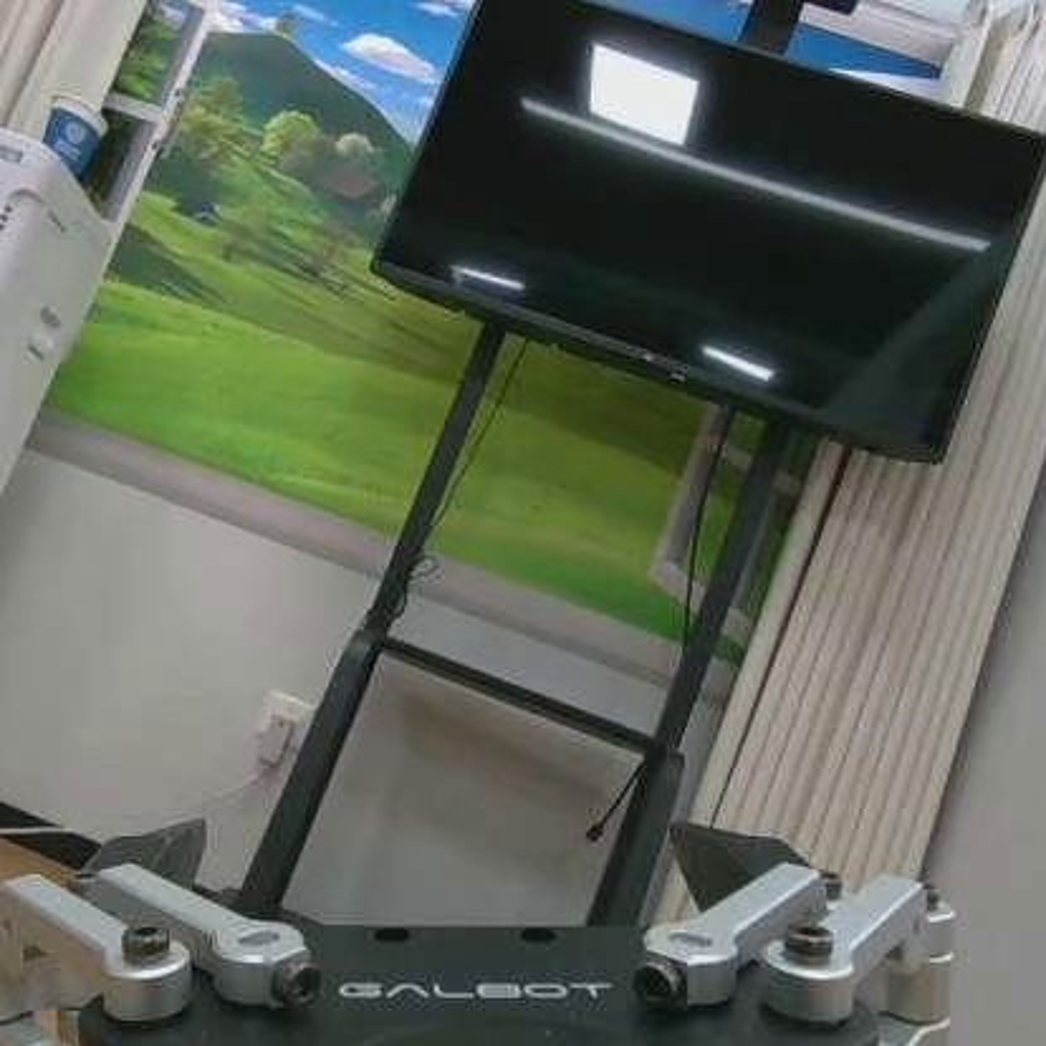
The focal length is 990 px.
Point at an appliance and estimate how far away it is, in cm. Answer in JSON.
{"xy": [754, 228], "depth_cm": 159.0}
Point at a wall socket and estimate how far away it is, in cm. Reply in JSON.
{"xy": [284, 718], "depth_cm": 176.8}
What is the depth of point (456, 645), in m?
1.798
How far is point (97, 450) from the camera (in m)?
1.864
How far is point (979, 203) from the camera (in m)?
1.574
